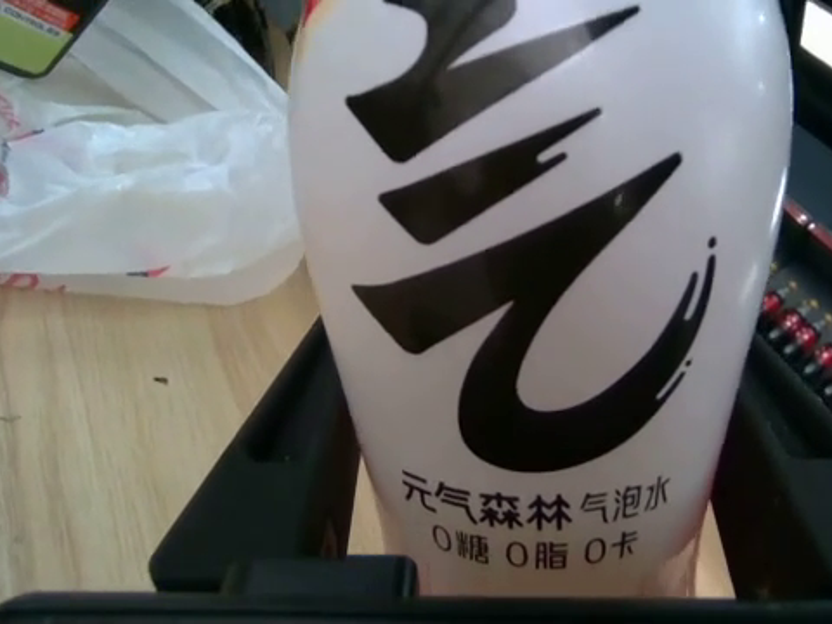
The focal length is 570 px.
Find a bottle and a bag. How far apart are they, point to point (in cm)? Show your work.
Bottle: pixel (541, 139), depth ≈ 5.8 cm
Bag: pixel (113, 188), depth ≈ 18.9 cm
Offset in the image plane ≈ 13.2 cm
Depth offset = 18.9 - 5.8 = 13.1 cm
Straight-line distance = √(offset in the image plane² + depth offset²) = √(13.2² + 13.1²) = 18.6 cm
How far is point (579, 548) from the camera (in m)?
0.080
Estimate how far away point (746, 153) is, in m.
0.063
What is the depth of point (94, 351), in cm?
20.1
